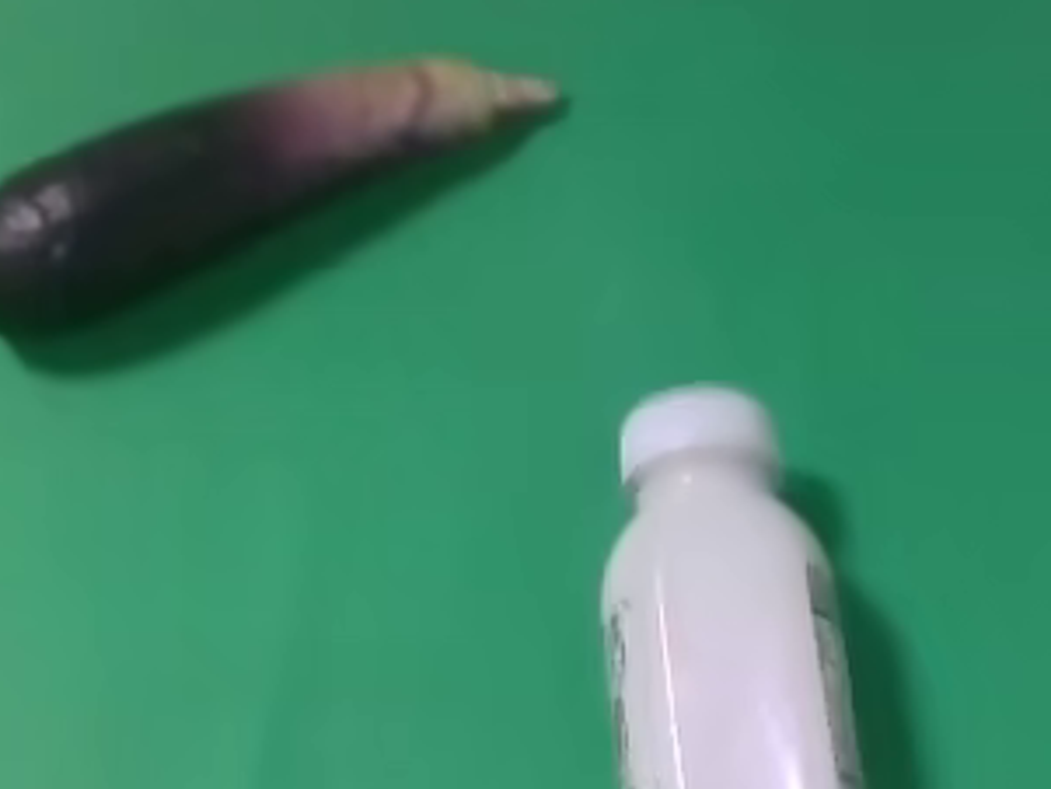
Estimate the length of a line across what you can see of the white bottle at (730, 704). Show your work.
Real size: about 5.4 cm
Endpoints: (617, 716), (846, 693)
Size in pixels = sqrt((846 - 617)^2 + (716 - 693)^2) = 230 px
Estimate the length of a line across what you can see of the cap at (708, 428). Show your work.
Real size: about 3.7 cm
Endpoints: (622, 437), (768, 422)
Size in pixels = sqrt((768 - 622)^2 + (437 - 422)^2) = 147 px
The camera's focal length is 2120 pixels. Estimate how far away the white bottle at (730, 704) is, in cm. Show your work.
Depth = focal length * real size / size in pixels = 2120 * 5.4 / 230 = 49.8 cm
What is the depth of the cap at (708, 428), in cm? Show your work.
Depth = focal length * real size / size in pixels = 2120 * 3.7 / 147 = 53.4 cm
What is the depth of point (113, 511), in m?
0.57
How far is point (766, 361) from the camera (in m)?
0.58
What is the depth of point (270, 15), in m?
0.64
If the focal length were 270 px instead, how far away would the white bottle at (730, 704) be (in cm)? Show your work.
Depth = focal length * real size / size in pixels = 270 * 5.4 / 230 = 6.3 cm
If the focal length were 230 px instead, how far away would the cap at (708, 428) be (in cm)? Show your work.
Depth = focal length * real size / size in pixels = 230 * 3.7 / 147 = 5.8 cm
